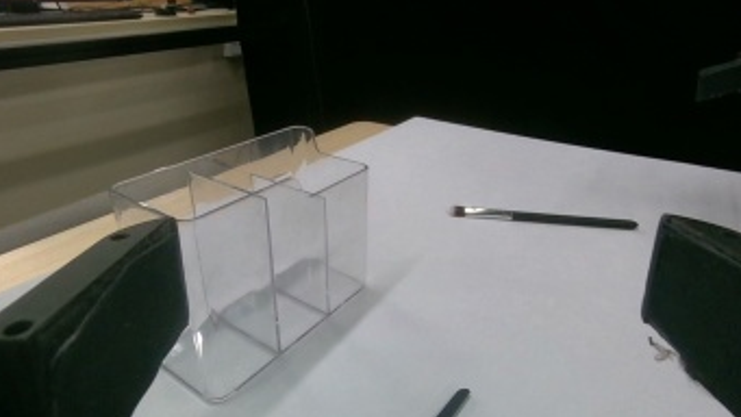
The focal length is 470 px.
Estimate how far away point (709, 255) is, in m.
0.069
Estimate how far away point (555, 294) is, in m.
0.312
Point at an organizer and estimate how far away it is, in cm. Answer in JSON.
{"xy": [264, 200], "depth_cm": 21.4}
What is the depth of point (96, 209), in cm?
149.6
